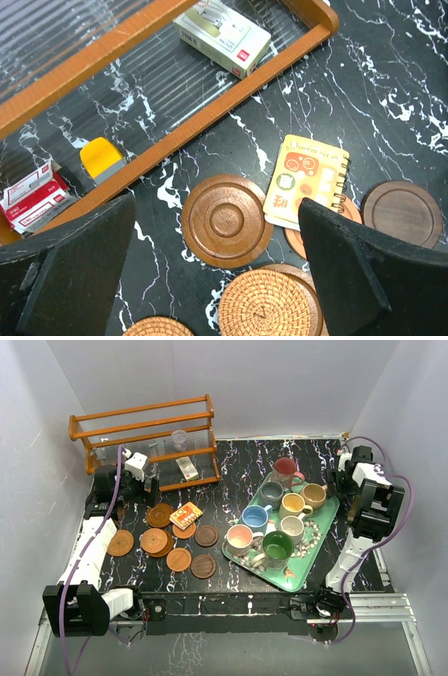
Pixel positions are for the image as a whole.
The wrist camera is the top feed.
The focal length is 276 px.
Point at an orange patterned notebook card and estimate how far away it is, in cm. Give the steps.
Pixel: (308, 178)
Endpoints: (272, 176), (341, 195)
Size in pixels = √((341 - 272)² + (195 - 176)²) = 72 px
Real size ≈ 7.9 cm
Distance from the camera = focal length × real size / size in pixels = 276 × 7.9 / 72 = 30.3 cm
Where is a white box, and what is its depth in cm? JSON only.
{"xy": [224, 35], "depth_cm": 33.6}
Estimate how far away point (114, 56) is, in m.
0.21
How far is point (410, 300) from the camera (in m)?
0.06
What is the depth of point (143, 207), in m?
0.34
